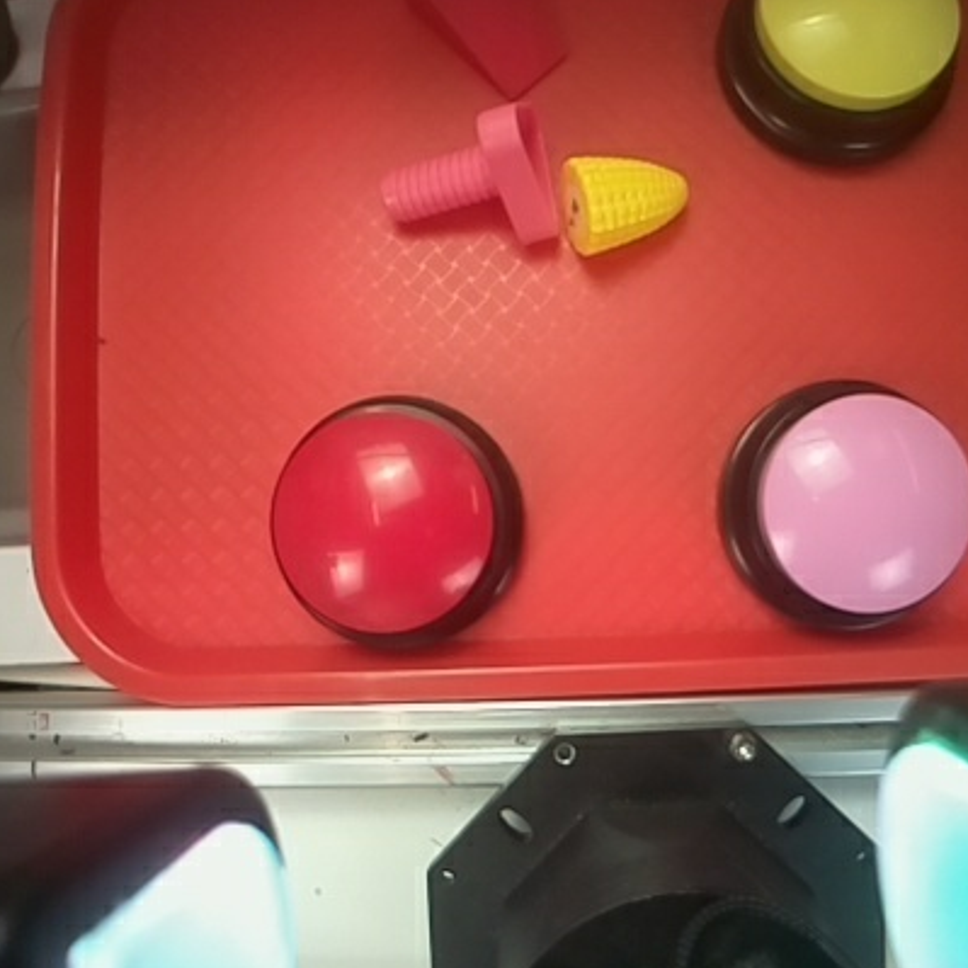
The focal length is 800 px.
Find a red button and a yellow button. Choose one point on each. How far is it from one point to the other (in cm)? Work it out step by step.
Red button: pixel (394, 522), depth ≈ 25.2 cm
Yellow button: pixel (852, 23), depth ≈ 25.9 cm
Difference across the image ≈ 22.5 cm
Depth difference = 25.9 - 25.2 = 0.7 cm
Straight-line distance = sqrt(difference across the image^2 + depth difference^2) = sqrt(22.5^2 + 0.7^2) = 22.5 cm
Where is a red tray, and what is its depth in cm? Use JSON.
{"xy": [168, 420], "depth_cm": 28.6}
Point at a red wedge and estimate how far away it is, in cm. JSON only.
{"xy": [488, 6], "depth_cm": 29.2}
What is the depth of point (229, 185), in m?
0.290
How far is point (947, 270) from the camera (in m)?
0.296
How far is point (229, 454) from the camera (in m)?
0.286
